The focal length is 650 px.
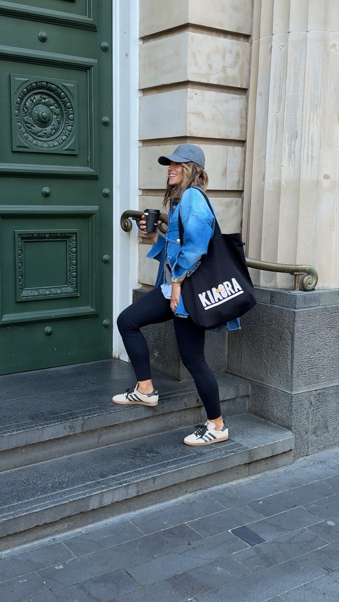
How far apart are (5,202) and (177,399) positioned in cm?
187

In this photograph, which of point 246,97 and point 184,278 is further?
point 246,97

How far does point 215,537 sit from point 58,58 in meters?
3.47

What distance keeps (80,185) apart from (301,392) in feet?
7.52

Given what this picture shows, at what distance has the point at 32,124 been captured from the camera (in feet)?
15.6

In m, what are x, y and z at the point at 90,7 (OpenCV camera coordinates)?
(-0.60, -2.23, 4.90)

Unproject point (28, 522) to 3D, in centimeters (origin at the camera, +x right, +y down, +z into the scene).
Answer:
(-71, 111, 329)

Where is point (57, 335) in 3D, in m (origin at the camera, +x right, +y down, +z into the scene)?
(-0.87, 0.27, 5.09)

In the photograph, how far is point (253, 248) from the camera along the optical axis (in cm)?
495

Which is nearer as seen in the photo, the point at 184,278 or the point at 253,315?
the point at 184,278

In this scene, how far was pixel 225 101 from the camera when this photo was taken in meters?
4.85

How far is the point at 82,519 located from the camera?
11.5 ft

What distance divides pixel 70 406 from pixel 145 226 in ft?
4.24

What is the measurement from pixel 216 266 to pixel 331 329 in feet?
4.12

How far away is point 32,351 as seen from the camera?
4973 mm

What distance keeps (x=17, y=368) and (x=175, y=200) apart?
187 cm

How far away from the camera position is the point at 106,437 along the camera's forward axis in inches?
161

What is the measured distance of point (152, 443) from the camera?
13.8 feet

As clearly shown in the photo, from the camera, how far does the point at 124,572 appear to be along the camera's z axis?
3.12 meters

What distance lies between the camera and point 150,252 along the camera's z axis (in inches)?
176
